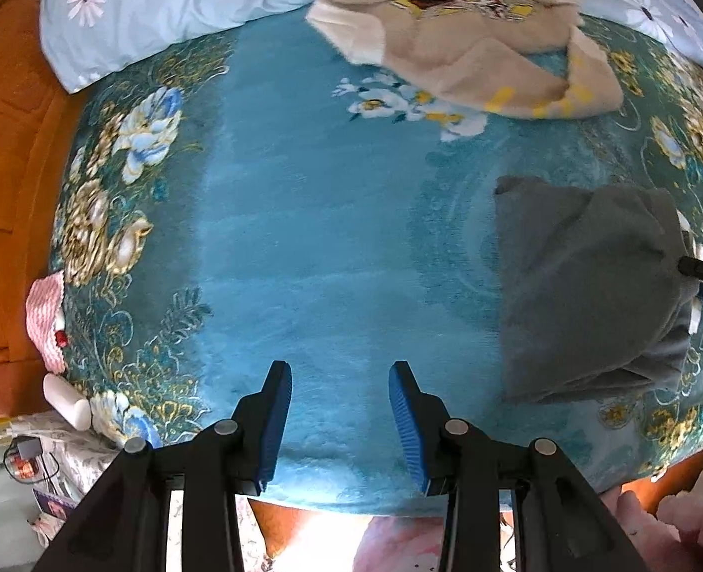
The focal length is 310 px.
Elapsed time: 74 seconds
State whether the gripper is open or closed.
The gripper is open.
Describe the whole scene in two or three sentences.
A teal covering with white, blue and gold flowers is spread over what looks like a bed with an orange-brown wooden frame. A folded dark grey cloth lies on the right and a beige knitted garment lies at the top, near pale blue fabric with daisy-like flowers. A black gripper reaches in from the bottom, with pink plush-looking items and some clutter around the lower edges.
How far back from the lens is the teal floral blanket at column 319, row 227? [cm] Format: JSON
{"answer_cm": 27.8}
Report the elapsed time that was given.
The elapsed time given is 74 seconds.
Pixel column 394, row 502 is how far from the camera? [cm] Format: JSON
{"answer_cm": 23.7}
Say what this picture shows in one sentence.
A black two-fingered gripper is above a teal floral bed covering with a folded grey cloth and a beige garment lying on it.
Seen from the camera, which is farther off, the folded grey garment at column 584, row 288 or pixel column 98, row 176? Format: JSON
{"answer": "pixel column 98, row 176"}
